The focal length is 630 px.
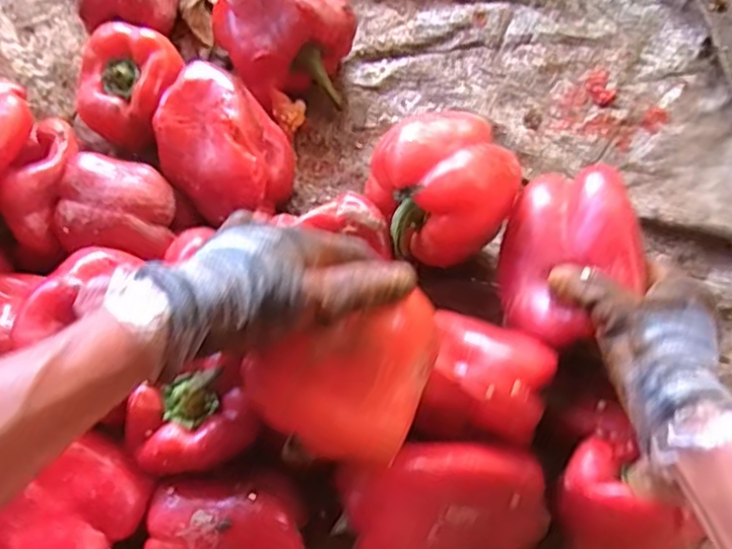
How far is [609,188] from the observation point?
0.425m

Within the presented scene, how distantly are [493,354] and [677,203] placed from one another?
246mm

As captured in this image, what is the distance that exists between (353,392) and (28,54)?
475mm

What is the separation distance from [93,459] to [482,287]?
303 millimetres

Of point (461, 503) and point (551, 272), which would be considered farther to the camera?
point (551, 272)

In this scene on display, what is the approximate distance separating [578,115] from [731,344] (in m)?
0.226

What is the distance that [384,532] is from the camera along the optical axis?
0.356m

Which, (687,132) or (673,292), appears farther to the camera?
(687,132)

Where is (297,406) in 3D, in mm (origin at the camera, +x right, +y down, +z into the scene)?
(-36, 69, 320)

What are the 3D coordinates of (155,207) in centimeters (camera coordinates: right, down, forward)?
(-15.4, -4.7, 45.5)

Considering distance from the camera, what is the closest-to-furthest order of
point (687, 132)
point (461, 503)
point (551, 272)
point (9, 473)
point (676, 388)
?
point (9, 473) < point (676, 388) < point (461, 503) < point (551, 272) < point (687, 132)

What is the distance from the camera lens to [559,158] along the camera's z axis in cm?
54.5

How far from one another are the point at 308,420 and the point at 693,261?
35.1 cm

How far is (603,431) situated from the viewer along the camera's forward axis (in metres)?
0.391

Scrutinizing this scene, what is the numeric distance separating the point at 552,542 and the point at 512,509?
2.38 inches

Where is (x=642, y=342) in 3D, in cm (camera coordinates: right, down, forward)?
(15.0, 3.8, 34.8)

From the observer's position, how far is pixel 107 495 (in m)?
0.354

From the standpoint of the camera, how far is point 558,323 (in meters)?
0.404

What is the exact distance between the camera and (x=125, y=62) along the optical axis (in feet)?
1.623

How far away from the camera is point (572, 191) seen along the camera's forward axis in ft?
1.420

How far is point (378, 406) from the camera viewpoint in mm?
322

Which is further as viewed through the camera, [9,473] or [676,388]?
[676,388]

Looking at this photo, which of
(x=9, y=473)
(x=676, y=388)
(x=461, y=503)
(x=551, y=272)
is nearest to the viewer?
(x=9, y=473)
